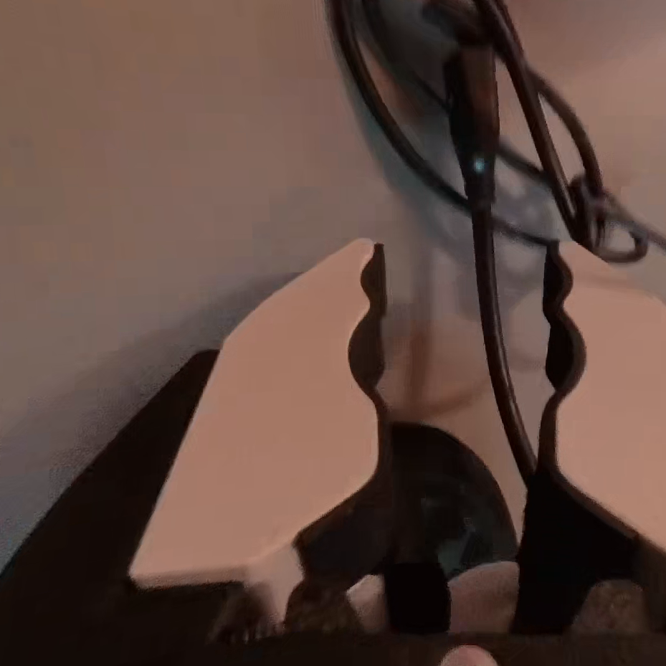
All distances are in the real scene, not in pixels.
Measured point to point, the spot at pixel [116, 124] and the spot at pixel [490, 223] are 4 inches apart.
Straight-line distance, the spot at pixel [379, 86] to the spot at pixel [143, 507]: 5 inches.
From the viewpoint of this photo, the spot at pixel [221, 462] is 3 inches away.
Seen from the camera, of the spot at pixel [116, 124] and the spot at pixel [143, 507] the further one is the spot at pixel [116, 124].
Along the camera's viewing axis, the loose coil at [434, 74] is 6 inches out.
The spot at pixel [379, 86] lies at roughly 6 inches from the camera.
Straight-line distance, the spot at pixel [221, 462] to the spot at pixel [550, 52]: 6 inches.
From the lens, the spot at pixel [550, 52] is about 6 inches away.
